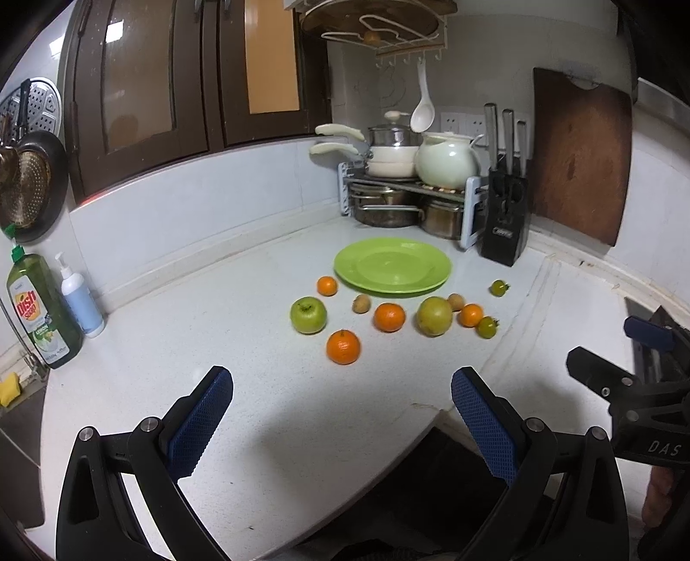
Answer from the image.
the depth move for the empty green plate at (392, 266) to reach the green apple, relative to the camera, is closer
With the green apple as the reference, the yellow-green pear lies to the right in the picture.
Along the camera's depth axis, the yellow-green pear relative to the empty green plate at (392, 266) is closer.
